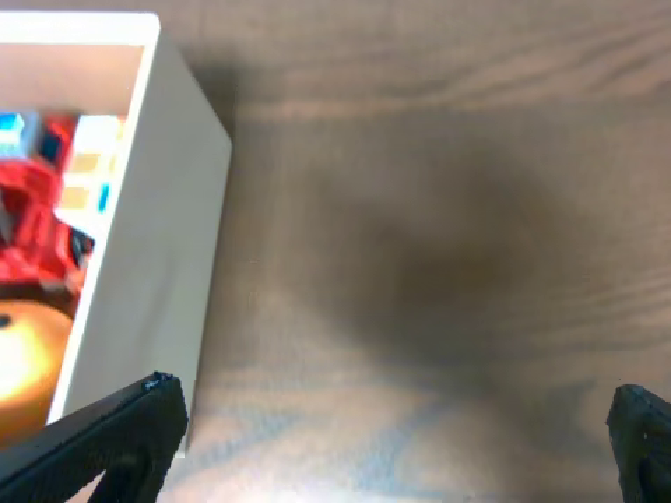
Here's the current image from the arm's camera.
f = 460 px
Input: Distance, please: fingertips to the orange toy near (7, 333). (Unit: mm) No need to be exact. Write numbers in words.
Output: one hundred eighty-six millimetres
